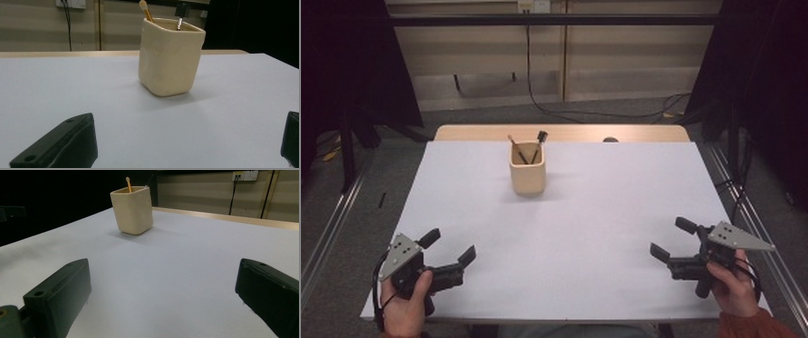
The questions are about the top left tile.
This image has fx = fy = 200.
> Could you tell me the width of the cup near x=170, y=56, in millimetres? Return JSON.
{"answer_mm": 100}
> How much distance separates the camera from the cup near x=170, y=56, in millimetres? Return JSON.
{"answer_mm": 288}
